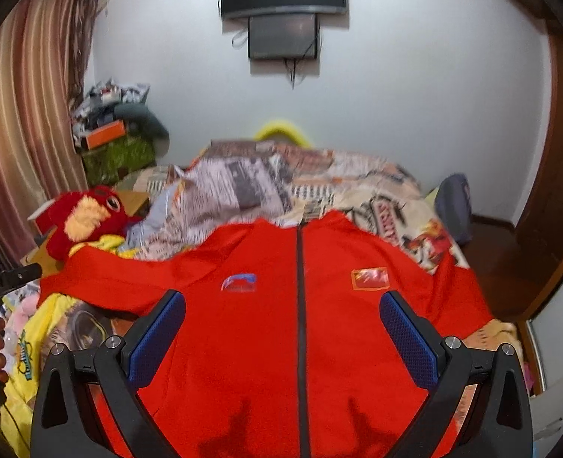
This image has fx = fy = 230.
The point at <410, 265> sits 380 millimeters from the camera.
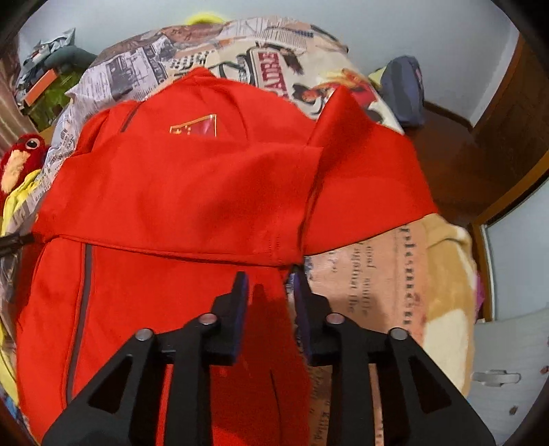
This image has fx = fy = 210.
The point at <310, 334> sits 72 millimeters from the camera.
